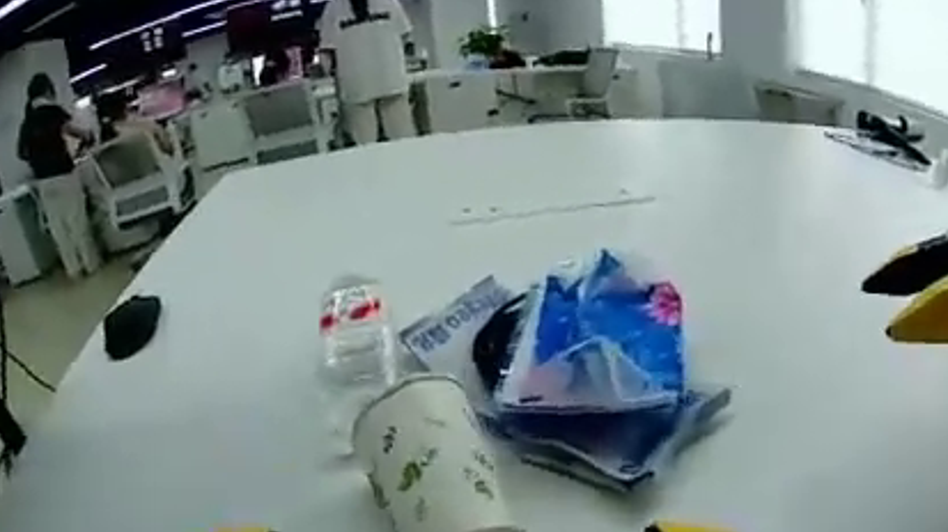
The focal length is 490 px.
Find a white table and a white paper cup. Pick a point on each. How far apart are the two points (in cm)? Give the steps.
White table: pixel (770, 189), depth ≈ 66.0 cm
White paper cup: pixel (432, 475), depth ≈ 19.7 cm
Difference across the image ≈ 58.9 cm
Depth difference = 66.0 - 19.7 = 46.3 cm
Distance = √(difference across the image² + depth difference²) = √(58.9² + 46.3²) = 74.9 cm
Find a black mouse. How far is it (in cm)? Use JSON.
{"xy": [131, 326], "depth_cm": 41.0}
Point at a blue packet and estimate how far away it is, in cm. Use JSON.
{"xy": [595, 349], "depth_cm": 24.0}
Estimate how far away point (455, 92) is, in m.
3.050
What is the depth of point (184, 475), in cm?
27.4
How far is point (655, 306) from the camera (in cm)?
32.0
